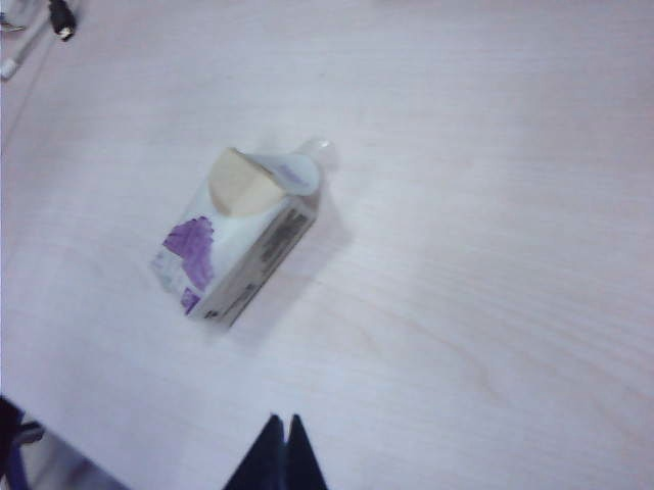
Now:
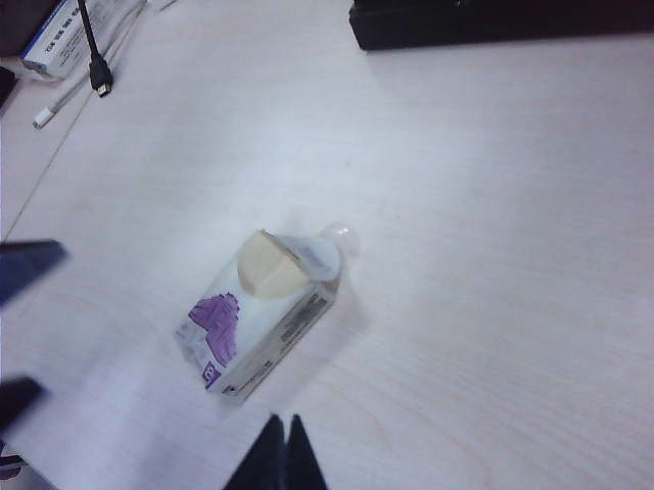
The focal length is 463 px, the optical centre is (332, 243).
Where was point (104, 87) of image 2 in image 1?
[67, 29]
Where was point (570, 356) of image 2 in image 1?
[567, 245]
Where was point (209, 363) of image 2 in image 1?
[187, 289]
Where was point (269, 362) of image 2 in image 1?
[251, 286]
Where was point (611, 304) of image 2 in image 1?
[610, 186]
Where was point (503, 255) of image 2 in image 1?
[492, 149]
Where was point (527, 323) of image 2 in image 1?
[520, 216]
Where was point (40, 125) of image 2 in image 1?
[6, 77]
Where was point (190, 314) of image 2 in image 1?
[164, 243]
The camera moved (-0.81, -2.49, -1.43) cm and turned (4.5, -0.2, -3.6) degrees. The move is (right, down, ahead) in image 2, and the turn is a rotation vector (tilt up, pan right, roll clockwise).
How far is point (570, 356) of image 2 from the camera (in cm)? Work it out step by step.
Same point in image 1: (567, 245)
Lens distortion: small
Without the rotation = (567, 245) rotated by (-4.5, 0.2, 3.6) degrees = (568, 296)
Parallax in y = 296 - 356 = -60 px
Pixels from centre = 296 - 243 = 53 px
Depth = (focal length · move down - pixels from centre · move ahead) / parallax = (463 · (-2.49) - 53 · (-1.43)) / (-60) = (-1152.87 - (-75.79)) / (-60) = -1077.08 / (-60) = 18.0 cm
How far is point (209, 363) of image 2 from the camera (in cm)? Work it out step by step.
Same point in image 1: (187, 289)
Lens distortion: small
Without the rotation = (187, 289) rotated by (-4.5, 0.2, 3.6) degrees = (184, 317)
Parallax in y = 317 - 363 = -46 px
Pixels from centre = 317 - 243 = 74 px
Depth = (focal length · move down - pixels from centre · move ahead) / parallax = (463 · (-2.49) - 74 · (-1.43)) / (-46) = (-1152.87 - (-105.82)) / (-46) = -1047.05 / (-46) = 22.8 cm
